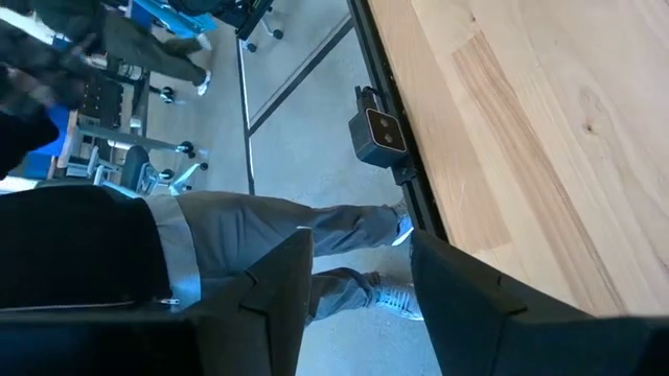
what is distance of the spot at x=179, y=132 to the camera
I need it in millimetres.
The camera sees the spot at x=179, y=132 at a depth of 3816 millimetres.
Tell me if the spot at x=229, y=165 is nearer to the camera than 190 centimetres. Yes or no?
no
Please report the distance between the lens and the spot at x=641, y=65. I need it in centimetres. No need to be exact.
From where the picture was taken, the spot at x=641, y=65 is about 21 centimetres away.
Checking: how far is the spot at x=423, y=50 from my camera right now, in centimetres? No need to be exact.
The camera sees the spot at x=423, y=50 at a depth of 35 centimetres.
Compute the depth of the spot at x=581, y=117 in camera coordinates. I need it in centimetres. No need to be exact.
The camera sees the spot at x=581, y=117 at a depth of 23 centimetres.
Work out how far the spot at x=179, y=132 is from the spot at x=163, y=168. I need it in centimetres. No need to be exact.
The real-world distance between the spot at x=179, y=132 and the spot at x=163, y=168 is approximately 46 centimetres.
